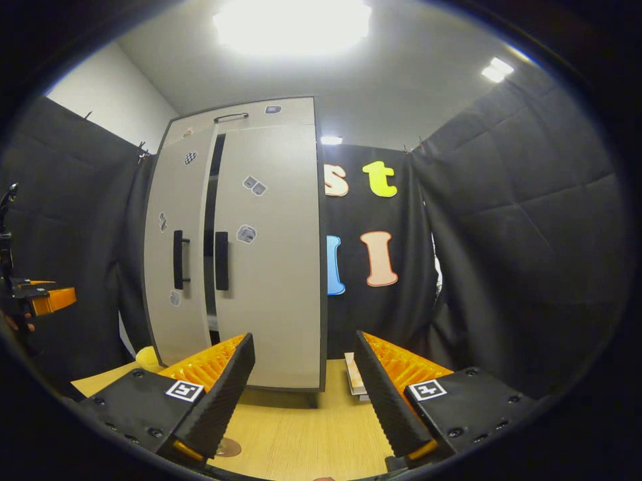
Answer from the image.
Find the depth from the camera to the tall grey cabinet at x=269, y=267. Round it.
Approximately 44 centimetres.
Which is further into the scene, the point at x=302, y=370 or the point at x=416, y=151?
The point at x=416, y=151 is further away.
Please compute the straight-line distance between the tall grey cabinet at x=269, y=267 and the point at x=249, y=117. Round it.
Estimated: 49 centimetres.
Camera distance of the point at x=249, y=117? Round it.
Its depth is about 50 centimetres.
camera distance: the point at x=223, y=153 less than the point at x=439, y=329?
yes
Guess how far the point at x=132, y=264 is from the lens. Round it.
Somewhere near 103 centimetres.
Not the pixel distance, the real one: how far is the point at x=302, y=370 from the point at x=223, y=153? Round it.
Straight line: 65 centimetres.
